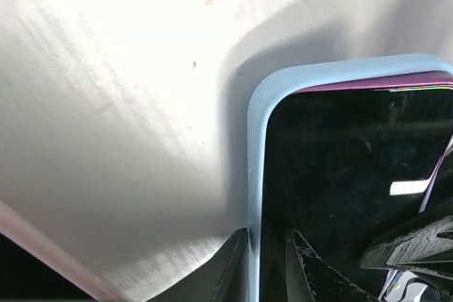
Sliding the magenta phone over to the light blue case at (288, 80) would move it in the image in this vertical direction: up.
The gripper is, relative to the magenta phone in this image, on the left.
